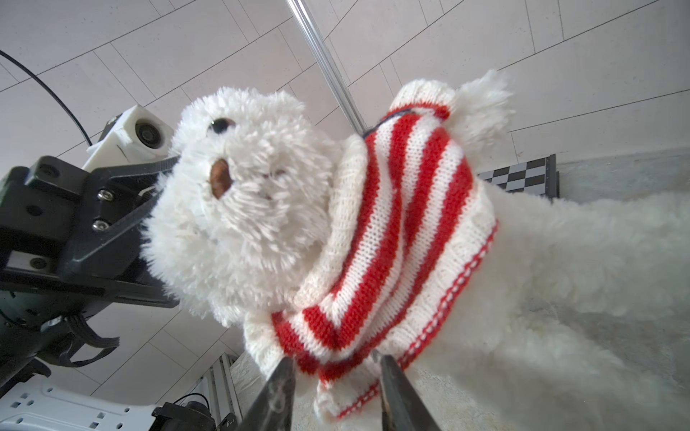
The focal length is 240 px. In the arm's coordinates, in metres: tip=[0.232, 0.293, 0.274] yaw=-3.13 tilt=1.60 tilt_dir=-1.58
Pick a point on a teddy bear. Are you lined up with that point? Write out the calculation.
Teddy bear: pixel (353, 247)
Spot straight below the gripper: (329, 371)
Error right in the image: about 0.030 m
Error up in the image: about 0.018 m
Image right, in the arm's axes = (cos(yaw), sin(yaw)) = (cos(-3.13), sin(-3.13)) = (-1.000, -0.012)
Image up, in the arm's axes = (-sin(yaw), cos(yaw)) = (0.012, -1.000)
Move = error right * image right + error up * image up = 0.030 * (-1.000, -0.012) + 0.018 * (0.012, -1.000) = (-0.030, -0.018) m
New position = tip + move = (0.232, 0.293) + (-0.030, -0.018) = (0.202, 0.275) m
Distance to move = sqrt((-0.030)^2 + (-0.018)^2) = 0.035 m
Lined up (within 0.02 m)? 0.035 >= 0.02, so no
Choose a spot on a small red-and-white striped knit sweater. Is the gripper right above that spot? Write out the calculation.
Small red-and-white striped knit sweater: pixel (420, 231)
Spot straight below the gripper: (329, 371)
Error right in the image: about 0.055 m
Error up in the image: about 0.023 m
Image right, in the arm's axes = (cos(yaw), sin(yaw)) = (cos(-3.13), sin(-3.13)) = (-1.000, -0.012)
Image up, in the arm's axes = (-sin(yaw), cos(yaw)) = (0.012, -1.000)
Move = error right * image right + error up * image up = 0.055 * (-1.000, -0.012) + 0.023 * (0.012, -1.000) = (-0.055, -0.024) m
New position = tip + move = (0.232, 0.293) + (-0.055, -0.024) = (0.177, 0.269) m
Distance to move = sqrt((-0.055)^2 + (-0.024)^2) = 0.060 m
Lined up (within 0.02 m)? 0.060 >= 0.02, so no
